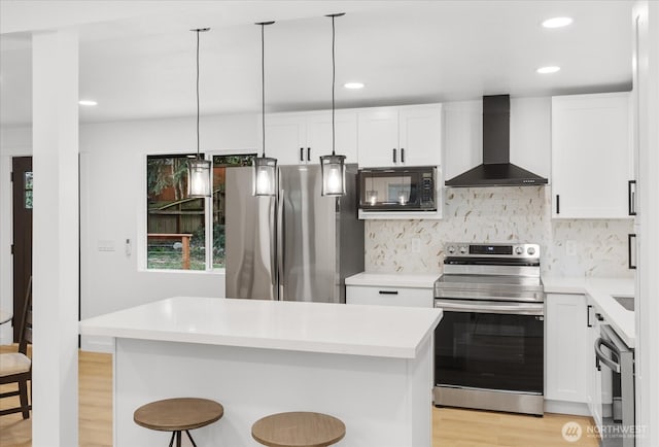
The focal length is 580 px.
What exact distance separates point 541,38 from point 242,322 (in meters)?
2.22

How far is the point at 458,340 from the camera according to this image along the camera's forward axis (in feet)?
13.8

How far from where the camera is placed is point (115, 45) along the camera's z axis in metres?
3.32

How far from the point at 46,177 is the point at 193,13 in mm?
1046

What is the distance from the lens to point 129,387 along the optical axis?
278 centimetres

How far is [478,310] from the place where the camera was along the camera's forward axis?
4.18 metres

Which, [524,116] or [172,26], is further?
[524,116]

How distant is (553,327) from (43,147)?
11.3 ft

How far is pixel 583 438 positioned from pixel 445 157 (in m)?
2.34

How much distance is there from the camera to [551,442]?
11.9 feet

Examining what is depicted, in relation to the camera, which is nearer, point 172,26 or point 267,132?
point 172,26

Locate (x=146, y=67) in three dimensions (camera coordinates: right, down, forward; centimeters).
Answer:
(-121, -103, 381)

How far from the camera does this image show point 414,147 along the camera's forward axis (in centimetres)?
463

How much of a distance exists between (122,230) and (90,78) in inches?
83.2

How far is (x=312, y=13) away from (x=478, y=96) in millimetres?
2509

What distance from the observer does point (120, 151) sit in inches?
232

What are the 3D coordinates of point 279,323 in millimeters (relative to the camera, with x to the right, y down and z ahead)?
(-228, 458, 2625)

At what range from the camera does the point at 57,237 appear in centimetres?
268

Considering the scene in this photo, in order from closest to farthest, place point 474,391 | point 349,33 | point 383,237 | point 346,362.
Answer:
point 346,362, point 349,33, point 474,391, point 383,237

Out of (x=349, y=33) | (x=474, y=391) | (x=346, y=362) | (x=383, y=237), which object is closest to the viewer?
(x=346, y=362)

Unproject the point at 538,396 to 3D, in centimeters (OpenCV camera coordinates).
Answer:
(148, 122, 407)

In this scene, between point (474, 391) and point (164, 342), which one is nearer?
point (164, 342)

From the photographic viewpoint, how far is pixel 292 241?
175 inches
